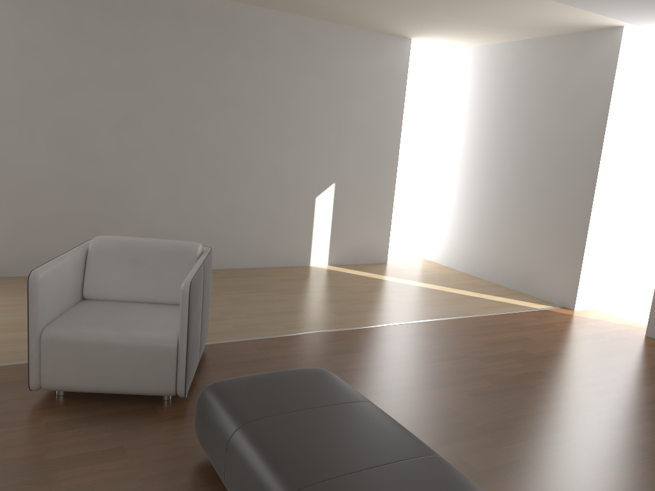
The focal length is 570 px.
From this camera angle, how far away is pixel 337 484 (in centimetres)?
175

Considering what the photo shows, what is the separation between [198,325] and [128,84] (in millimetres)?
2894

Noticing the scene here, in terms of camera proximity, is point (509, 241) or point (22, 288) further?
point (509, 241)

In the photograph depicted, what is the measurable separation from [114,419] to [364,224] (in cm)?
427

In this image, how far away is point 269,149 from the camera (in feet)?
19.0

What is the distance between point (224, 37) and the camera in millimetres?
5358

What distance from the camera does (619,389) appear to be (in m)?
3.61

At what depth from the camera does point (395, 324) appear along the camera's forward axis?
4.51m

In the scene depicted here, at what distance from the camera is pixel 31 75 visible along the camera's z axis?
15.3 ft

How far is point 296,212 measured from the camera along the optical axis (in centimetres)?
611

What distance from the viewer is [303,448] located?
1.94 m

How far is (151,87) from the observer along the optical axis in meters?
5.12

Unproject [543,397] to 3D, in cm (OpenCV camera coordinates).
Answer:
(128, 91, 337)

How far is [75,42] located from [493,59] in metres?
4.23

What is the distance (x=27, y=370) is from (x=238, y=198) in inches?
117

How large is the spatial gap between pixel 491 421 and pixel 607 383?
1.16m

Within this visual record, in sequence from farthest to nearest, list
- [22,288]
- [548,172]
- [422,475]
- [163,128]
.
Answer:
[548,172] > [163,128] > [22,288] > [422,475]

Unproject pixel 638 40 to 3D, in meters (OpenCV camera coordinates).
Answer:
(2.78, -1.83, 5.07)

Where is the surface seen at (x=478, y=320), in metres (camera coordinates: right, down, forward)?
(1.28, 0.64, 4.81)

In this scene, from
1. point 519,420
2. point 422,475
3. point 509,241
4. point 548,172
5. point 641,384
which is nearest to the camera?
point 422,475

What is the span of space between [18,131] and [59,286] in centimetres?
241

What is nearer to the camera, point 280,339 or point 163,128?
point 280,339

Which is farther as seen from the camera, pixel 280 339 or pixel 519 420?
pixel 280 339
